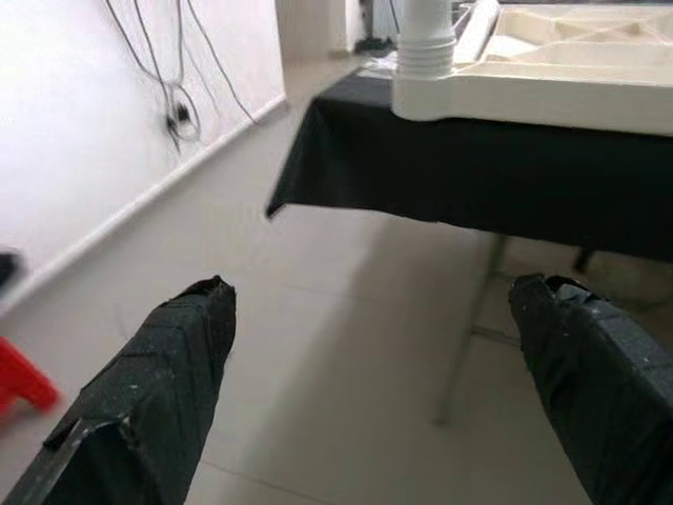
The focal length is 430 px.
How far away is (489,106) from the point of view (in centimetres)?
33.7

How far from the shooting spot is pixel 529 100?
32.7 centimetres

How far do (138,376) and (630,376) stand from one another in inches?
2.93

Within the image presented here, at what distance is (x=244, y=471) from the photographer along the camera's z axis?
2.745ft

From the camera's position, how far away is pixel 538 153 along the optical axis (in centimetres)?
35.0

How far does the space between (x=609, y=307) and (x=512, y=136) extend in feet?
1.022

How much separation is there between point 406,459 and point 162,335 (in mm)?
881

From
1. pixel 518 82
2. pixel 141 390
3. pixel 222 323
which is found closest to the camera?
pixel 141 390

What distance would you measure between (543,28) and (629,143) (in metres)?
0.366

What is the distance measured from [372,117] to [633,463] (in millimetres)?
368

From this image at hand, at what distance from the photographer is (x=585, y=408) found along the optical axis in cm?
7.6

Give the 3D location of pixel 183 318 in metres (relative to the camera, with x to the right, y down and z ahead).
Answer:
(-0.029, 0.013, 0.081)

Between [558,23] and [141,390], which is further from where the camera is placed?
[558,23]

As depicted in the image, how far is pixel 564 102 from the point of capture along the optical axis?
0.320 m

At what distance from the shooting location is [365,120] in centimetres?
40.2

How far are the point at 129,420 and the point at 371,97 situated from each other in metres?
0.406

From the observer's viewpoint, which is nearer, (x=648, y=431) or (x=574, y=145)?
(x=648, y=431)

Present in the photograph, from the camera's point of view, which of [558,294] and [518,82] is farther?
[518,82]

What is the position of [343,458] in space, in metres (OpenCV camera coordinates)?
(0.012, 0.421, 0.850)

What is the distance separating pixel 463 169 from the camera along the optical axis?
1.233 ft

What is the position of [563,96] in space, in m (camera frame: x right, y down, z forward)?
(0.169, -0.113, 0.318)

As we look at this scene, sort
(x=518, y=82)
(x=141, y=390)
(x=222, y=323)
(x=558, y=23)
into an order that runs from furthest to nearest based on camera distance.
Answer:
(x=558, y=23) > (x=518, y=82) > (x=222, y=323) > (x=141, y=390)

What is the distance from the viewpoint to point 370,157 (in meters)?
0.408
